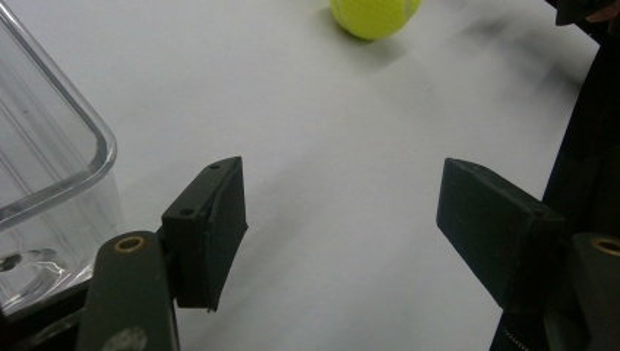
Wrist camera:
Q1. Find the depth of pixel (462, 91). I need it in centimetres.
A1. 26.1cm

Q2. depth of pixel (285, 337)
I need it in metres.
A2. 0.128m

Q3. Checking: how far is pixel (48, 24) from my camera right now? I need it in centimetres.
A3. 16.0cm

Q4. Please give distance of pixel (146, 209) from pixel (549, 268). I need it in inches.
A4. 5.4in

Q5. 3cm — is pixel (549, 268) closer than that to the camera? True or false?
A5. false

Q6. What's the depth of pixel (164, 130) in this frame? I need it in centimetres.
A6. 15.3cm

